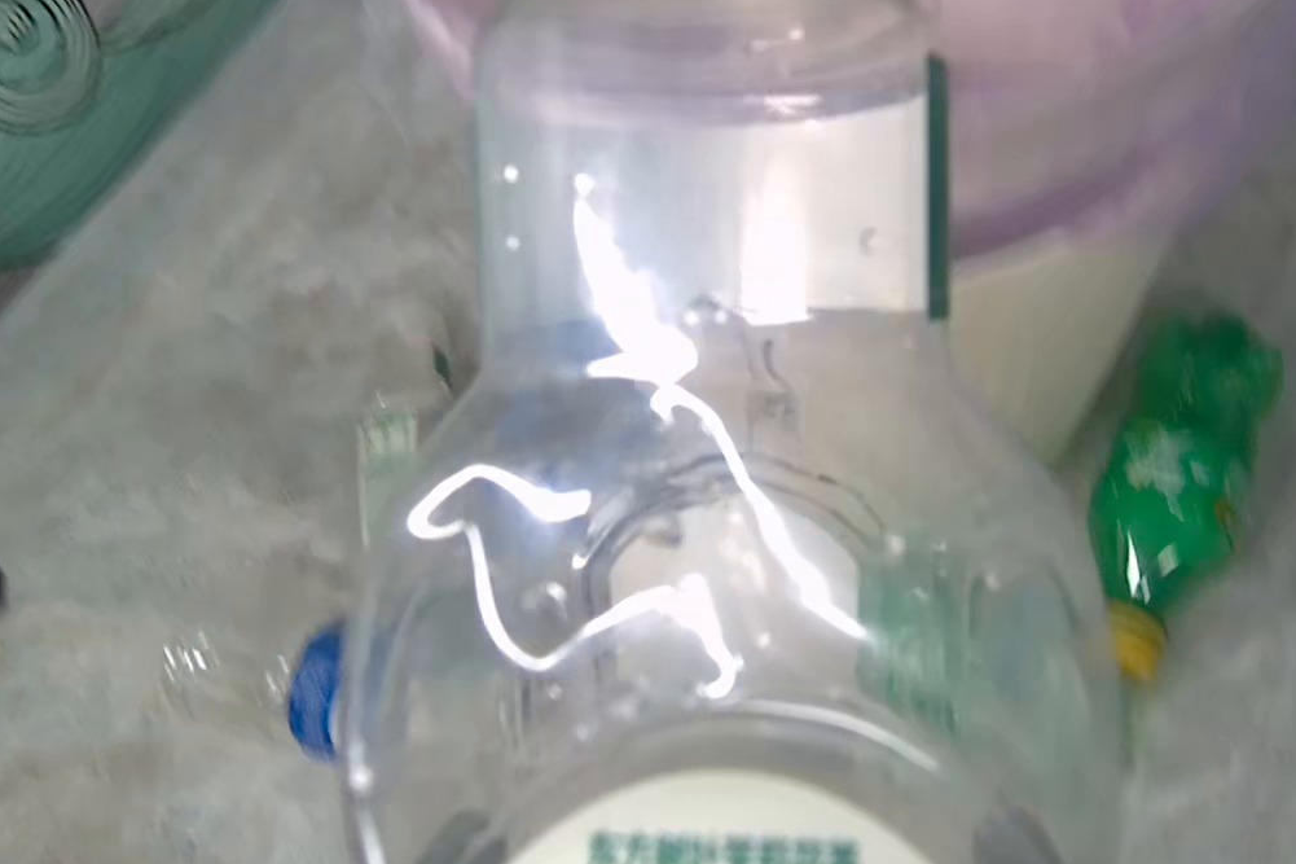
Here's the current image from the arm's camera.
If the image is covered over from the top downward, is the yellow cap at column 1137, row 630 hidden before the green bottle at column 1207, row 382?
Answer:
No.
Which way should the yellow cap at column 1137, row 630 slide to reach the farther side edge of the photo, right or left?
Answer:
Left.
